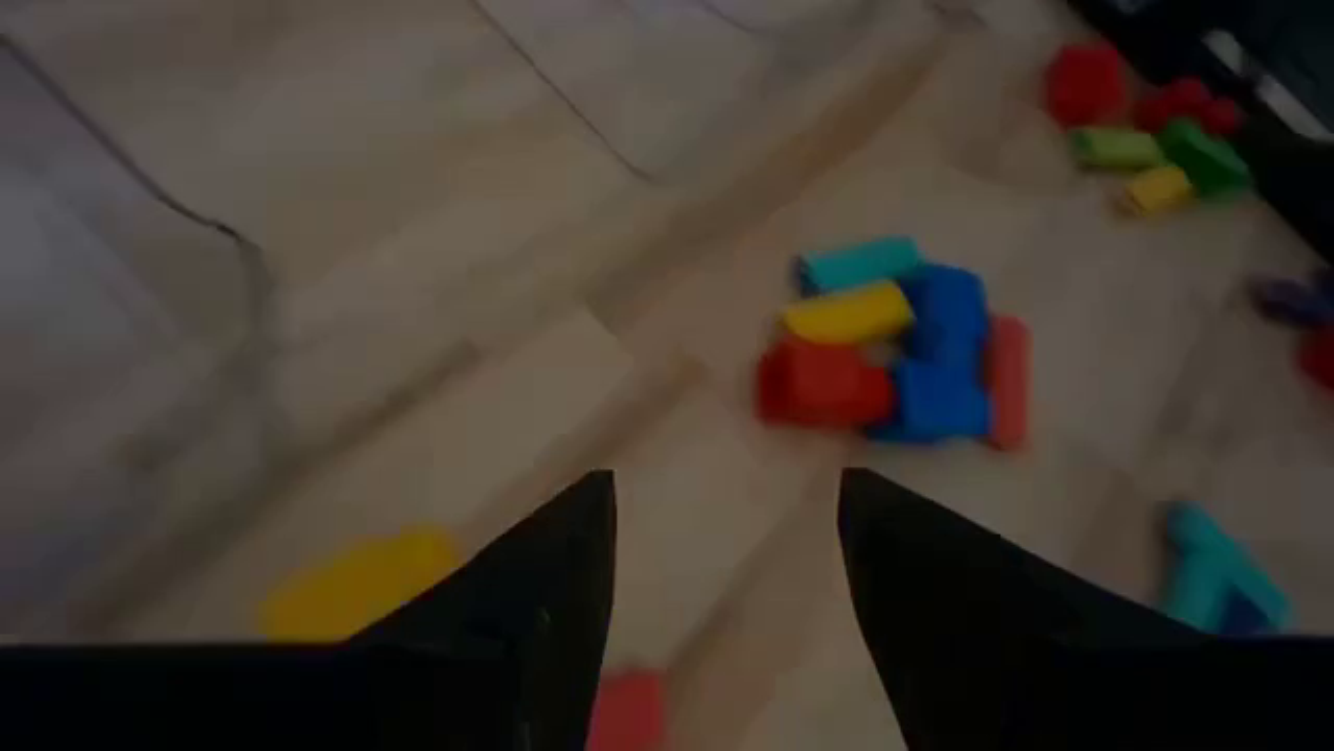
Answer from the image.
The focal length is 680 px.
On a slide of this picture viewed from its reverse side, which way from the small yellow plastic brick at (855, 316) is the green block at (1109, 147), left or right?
Left

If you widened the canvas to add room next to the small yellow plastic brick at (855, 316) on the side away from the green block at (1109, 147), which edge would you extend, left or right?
Left

